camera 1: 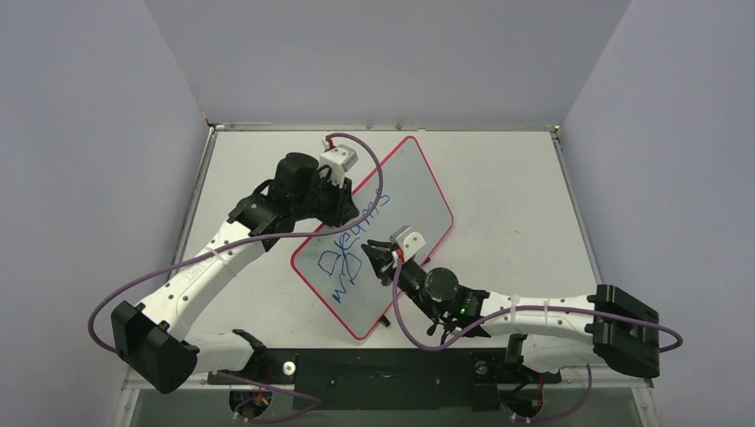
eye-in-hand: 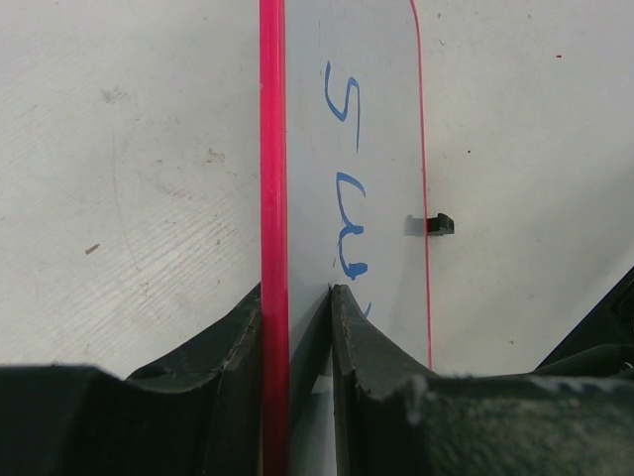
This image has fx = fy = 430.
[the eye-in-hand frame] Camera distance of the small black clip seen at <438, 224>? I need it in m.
0.407 m
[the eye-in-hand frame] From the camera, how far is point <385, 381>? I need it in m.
0.071 m
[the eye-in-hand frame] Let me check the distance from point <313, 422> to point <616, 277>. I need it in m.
0.463 m
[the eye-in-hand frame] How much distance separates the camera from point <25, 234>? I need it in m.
0.340 m
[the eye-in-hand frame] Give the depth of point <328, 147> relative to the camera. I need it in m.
0.152 m
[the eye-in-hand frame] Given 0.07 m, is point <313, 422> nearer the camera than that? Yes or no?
no
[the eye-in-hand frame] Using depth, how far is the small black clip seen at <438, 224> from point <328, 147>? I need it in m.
0.279 m
